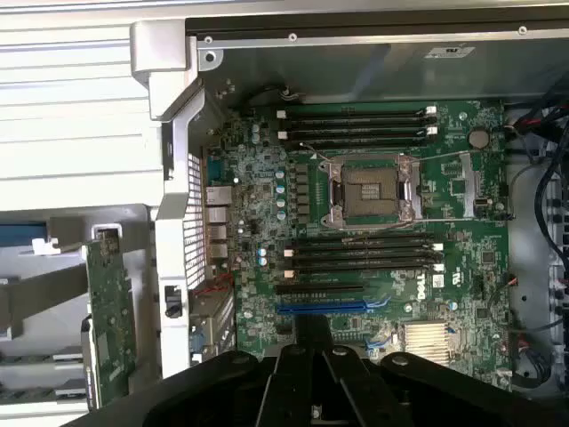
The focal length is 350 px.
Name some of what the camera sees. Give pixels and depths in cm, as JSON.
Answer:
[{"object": "green motherboard", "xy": [462, 294], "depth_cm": 35.7}, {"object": "square metal processor socket", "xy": [372, 188], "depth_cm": 35.4}]

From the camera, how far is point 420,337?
1.156 ft

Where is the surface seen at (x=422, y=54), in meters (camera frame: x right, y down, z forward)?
(0.099, -0.116, 0.247)

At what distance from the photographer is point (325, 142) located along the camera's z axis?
354 mm

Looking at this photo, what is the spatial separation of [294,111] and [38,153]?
284 mm

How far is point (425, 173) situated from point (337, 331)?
184 millimetres

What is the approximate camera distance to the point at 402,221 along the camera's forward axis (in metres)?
0.35

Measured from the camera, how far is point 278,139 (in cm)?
34.7

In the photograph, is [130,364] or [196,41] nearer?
[196,41]

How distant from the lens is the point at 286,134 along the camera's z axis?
0.34 meters

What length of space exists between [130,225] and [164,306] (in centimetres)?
17.8

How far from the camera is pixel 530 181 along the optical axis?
0.35m

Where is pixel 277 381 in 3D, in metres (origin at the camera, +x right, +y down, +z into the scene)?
(-0.002, 0.042, 0.089)

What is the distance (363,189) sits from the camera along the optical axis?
0.35 meters

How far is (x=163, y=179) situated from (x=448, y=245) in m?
0.28

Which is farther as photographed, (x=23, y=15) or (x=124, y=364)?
(x=23, y=15)

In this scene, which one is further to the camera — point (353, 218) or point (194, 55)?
point (353, 218)

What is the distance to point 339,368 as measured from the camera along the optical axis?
96mm
